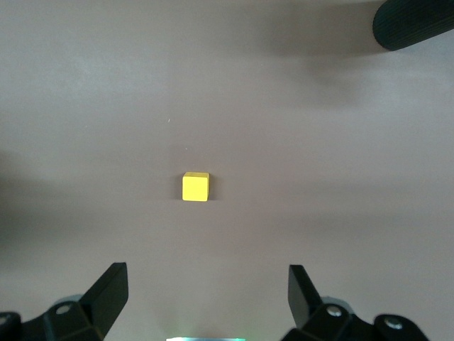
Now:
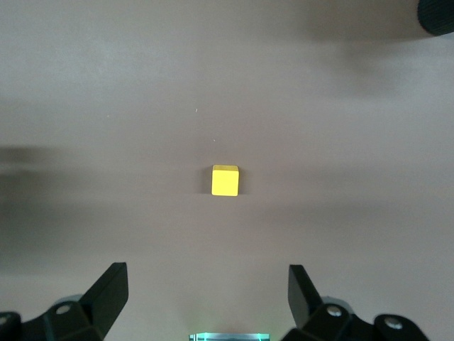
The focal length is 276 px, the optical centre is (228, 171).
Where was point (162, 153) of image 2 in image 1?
[137, 161]
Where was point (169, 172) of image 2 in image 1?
[144, 179]
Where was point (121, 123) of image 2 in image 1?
[98, 132]
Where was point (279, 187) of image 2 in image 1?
[250, 193]
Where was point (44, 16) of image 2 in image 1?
[27, 35]
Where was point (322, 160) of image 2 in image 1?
[290, 167]
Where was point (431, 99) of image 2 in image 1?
[391, 108]
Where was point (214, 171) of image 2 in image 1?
[184, 177]
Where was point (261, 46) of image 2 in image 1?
[228, 61]
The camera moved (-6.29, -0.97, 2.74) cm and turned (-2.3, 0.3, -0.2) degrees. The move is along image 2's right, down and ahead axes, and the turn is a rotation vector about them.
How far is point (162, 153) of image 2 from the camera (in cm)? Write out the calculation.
In image 1: (137, 161)
Lens distortion: small
Without the rotation = (137, 161) rotated by (2.3, -0.3, 0.2) degrees = (135, 150)
Disparity in x = 135 - 162 = -27 px
Pixels from centre = 135 - 228 = -93 px
Depth = (focal length * move right - pixels from centre * move ahead) / disparity = (276 * (-6.29) - (-93) * 2.74) / (-27) = (-1736.04 - (-254.82)) / (-27) = -1481.22 / (-27) = 54.9 cm
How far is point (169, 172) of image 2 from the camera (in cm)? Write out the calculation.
In image 1: (144, 179)
Lens distortion: small
Without the rotation = (144, 179) rotated by (2.3, -0.3, 0.2) degrees = (142, 168)
Disparity in x = 142 - 169 = -27 px
Pixels from centre = 142 - 228 = -86 px
Depth = (focal length * move right - pixels from centre * move ahead) / disparity = (276 * (-6.29) - (-86) * 2.74) / (-27) = (-1736.04 - (-235.64)) / (-27) = -1500.4 / (-27) = 55.6 cm
